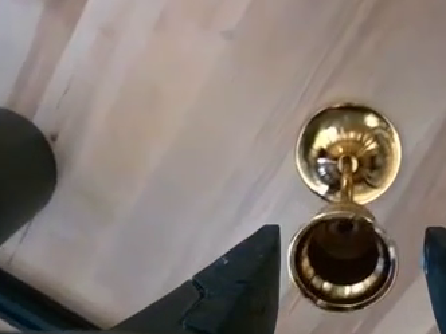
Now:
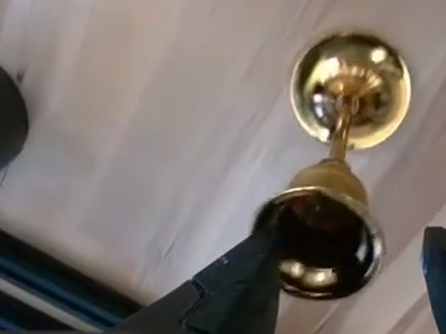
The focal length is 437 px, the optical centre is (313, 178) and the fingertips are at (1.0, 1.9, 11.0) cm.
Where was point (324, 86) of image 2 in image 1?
[326, 150]
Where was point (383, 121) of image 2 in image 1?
[377, 180]
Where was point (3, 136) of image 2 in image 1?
[37, 187]
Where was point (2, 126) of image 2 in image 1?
[36, 181]
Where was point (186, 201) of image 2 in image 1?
[197, 251]
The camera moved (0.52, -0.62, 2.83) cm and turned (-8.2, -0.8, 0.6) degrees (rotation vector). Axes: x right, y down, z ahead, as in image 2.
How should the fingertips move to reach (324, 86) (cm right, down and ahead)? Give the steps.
Match in image 1: (326, 150)
Lens distortion: small
With the camera's turn undone = (326, 150) rotated by (8.2, 0.8, -0.6) degrees = (332, 86)
Parallax in x = 332 - 324 = 8 px, too small to triangulate
Depth ≈ 23.9 cm
Right of the camera = (x - centre x) · depth / focal length = (324 - 313) · 23.9 / 437 = 0.6 cm
Down from the camera = (y - centre y) · depth / focal length = (86 - 178) · 23.9 / 437 = -5.0 cm
From the fingertips = (right, down, depth) - fingertips = (0.6, -5.0, 23.9) - (1.0, 1.9, 11.0) = (-0.4, -6.9, 12.9) cm
Between the fingers? no
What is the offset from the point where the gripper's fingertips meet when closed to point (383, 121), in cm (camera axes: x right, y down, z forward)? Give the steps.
Match in image 1: (377, 180)
Lens distortion: small
With the camera's turn undone = (377, 180) rotated by (8.2, 0.8, -0.6) degrees = (384, 116)
Parallax in y = 116 - 121 = -5 px, too small to triangulate
Depth ≈ 24.6 cm
Right of the camera = (x - centre x) · depth / focal length = (383 - 313) · 24.6 / 437 = 3.9 cm
Down from the camera = (y - centre y) · depth / focal length = (121 - 178) · 24.6 / 437 = -3.2 cm
From the fingertips = (right, down, depth) - fingertips = (3.9, -3.2, 24.6) - (1.0, 1.9, 11.0) = (2.9, -5.1, 13.6) cm
Between the fingers? no
